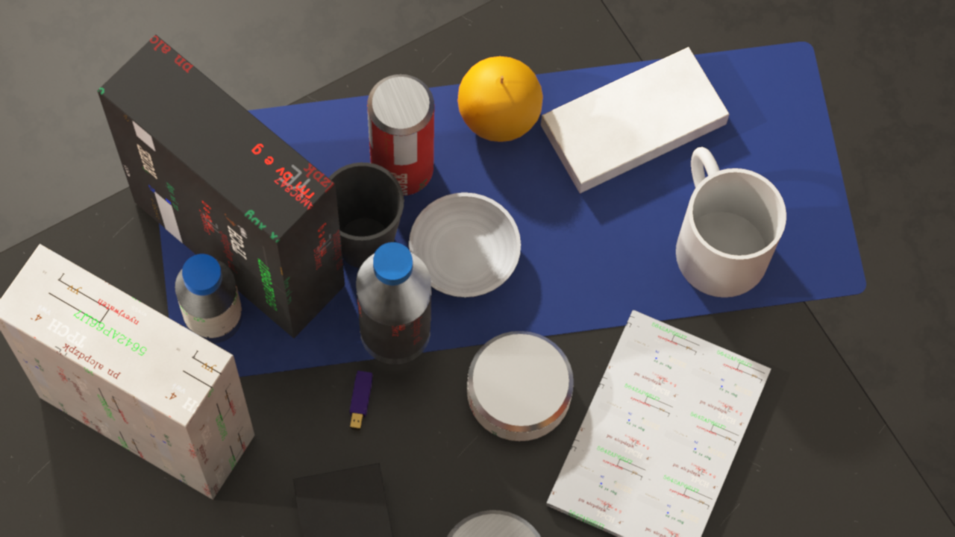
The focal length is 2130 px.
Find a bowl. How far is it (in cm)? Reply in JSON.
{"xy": [465, 244], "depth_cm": 177.6}
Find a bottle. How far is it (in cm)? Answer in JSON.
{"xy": [394, 304], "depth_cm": 162.4}
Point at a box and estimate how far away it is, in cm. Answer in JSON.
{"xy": [634, 119], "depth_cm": 180.0}
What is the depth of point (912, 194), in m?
2.678
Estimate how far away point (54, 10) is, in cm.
273.7
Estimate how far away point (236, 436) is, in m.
1.664
